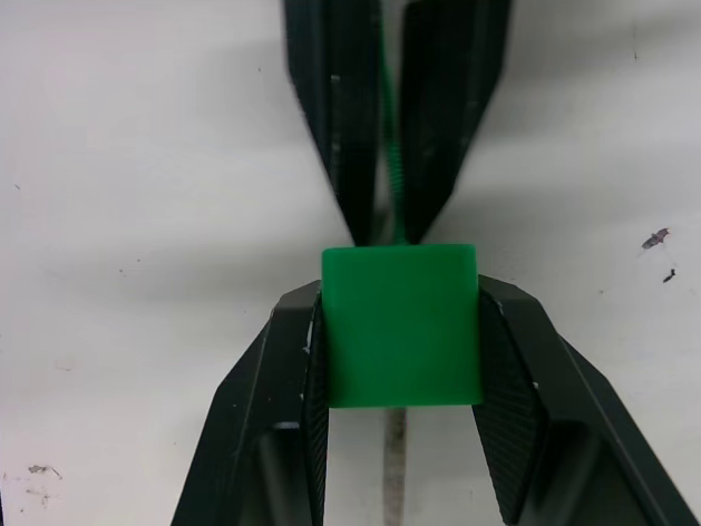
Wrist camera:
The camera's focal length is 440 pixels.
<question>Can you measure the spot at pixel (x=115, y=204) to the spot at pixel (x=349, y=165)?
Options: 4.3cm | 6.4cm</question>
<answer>6.4cm</answer>
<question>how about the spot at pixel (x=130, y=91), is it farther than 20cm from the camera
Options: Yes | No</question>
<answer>No</answer>
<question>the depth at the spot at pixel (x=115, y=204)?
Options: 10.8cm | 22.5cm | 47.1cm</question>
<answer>10.8cm</answer>
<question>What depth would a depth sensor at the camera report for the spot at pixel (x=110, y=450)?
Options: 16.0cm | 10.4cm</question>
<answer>10.4cm</answer>
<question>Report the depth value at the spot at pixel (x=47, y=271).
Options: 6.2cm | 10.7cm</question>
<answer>10.7cm</answer>
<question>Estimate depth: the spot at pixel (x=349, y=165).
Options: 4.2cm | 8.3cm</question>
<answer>8.3cm</answer>
